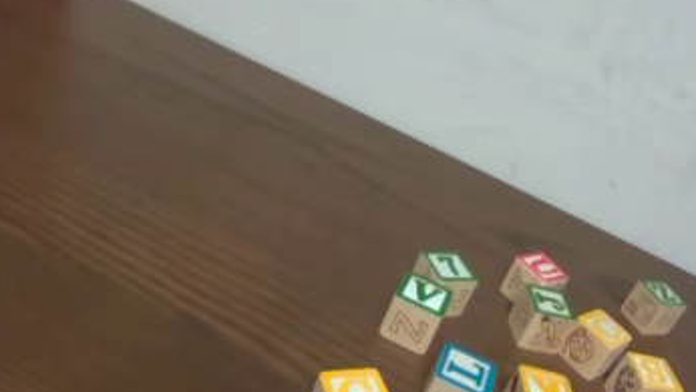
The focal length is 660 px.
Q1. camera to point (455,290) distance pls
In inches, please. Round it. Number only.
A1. 16

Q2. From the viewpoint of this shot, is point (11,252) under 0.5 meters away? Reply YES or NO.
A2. YES

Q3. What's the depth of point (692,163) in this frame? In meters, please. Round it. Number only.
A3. 0.55

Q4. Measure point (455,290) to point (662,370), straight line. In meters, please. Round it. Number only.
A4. 0.14

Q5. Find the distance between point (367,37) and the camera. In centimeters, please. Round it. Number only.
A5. 62

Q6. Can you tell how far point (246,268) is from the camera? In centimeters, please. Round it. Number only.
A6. 39

